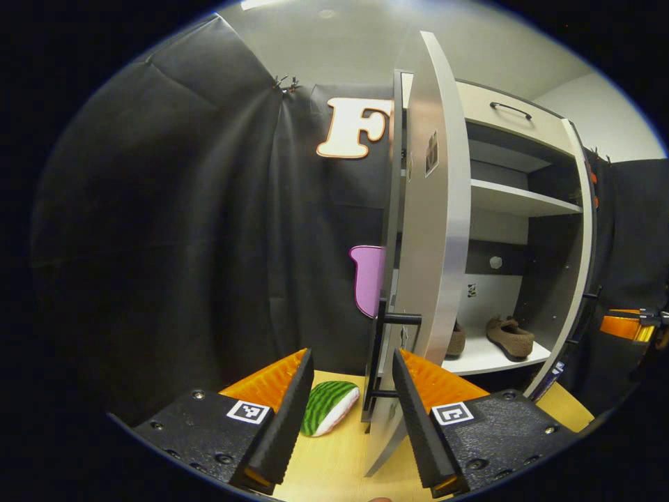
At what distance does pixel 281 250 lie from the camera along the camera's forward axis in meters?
0.787

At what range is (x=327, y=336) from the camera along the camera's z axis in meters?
0.794

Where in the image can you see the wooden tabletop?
(342, 467)

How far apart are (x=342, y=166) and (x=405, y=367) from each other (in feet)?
2.417

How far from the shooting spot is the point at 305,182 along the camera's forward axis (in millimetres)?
750

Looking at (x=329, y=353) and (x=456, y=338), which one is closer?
(x=456, y=338)

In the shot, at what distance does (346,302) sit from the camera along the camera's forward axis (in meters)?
0.764

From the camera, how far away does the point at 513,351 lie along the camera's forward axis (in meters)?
0.366

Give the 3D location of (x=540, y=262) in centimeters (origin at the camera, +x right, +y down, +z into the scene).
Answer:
(61.0, 3.7, 45.3)

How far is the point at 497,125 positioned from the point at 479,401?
53.9 centimetres

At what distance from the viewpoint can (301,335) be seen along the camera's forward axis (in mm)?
814

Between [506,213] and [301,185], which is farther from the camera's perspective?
[301,185]

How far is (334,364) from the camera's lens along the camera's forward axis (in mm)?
810

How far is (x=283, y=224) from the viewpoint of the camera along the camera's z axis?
77.7 cm

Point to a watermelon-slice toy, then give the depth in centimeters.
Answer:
[328, 408], 59.9 centimeters

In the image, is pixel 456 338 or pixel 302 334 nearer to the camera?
pixel 456 338

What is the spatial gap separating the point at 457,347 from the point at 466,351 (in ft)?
0.199

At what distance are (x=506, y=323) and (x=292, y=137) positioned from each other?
102.5cm

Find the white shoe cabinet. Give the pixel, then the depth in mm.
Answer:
[516,202], 379 mm

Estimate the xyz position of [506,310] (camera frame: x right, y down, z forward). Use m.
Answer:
(0.585, 0.235, 0.574)
